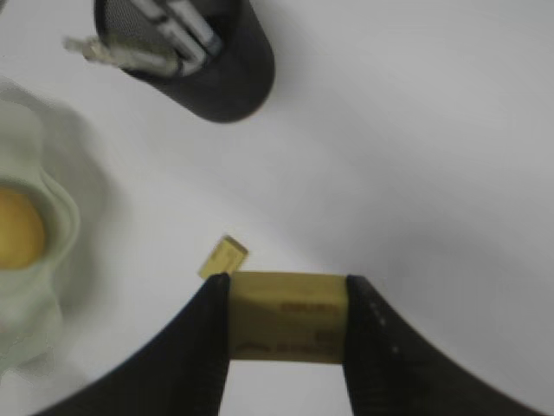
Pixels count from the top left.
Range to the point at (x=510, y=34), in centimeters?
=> 28.9 centimeters, roughly.
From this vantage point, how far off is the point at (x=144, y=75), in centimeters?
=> Around 23.0 centimeters.
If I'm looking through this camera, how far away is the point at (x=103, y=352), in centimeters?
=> It's roughly 32.7 centimeters from the lens.
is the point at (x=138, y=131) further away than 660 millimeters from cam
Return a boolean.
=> false
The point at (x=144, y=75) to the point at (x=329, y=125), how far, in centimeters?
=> Just about 13.4 centimeters.
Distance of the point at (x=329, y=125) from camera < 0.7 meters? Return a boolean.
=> true
